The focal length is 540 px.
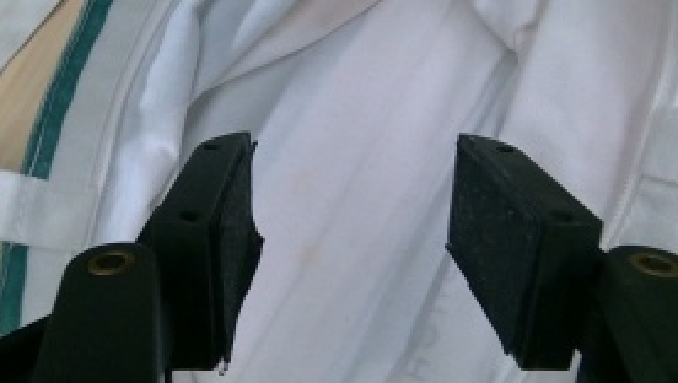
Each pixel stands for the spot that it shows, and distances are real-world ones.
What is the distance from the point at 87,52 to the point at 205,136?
75 mm

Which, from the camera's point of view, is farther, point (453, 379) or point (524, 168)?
point (453, 379)

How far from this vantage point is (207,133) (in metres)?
0.254

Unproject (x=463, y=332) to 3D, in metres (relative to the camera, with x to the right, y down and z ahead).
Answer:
(0.043, 0.049, 0.187)

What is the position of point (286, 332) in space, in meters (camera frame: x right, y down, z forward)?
(-0.023, 0.060, 0.230)

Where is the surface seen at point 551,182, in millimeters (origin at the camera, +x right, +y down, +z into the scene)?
(36, -2, 92)

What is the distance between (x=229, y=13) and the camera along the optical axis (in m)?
0.220

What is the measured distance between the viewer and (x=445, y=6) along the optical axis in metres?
0.241

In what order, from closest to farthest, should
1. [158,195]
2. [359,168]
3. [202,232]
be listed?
1. [202,232]
2. [158,195]
3. [359,168]

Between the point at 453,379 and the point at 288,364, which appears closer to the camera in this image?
the point at 453,379

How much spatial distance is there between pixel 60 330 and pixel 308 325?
0.569 feet

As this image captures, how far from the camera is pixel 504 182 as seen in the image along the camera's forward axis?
0.093m

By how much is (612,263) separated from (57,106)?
182mm

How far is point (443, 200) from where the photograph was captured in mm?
225

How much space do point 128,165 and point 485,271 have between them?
157 millimetres

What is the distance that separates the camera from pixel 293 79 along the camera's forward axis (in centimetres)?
25.0

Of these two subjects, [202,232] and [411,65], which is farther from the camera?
[411,65]

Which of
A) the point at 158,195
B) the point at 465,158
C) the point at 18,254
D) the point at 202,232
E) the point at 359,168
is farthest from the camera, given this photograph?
the point at 359,168

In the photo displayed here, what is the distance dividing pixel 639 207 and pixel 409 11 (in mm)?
129

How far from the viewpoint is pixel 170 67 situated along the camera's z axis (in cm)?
20.9

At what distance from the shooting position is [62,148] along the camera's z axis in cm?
19.0

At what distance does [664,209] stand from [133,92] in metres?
0.194

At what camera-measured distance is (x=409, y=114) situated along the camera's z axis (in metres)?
0.236
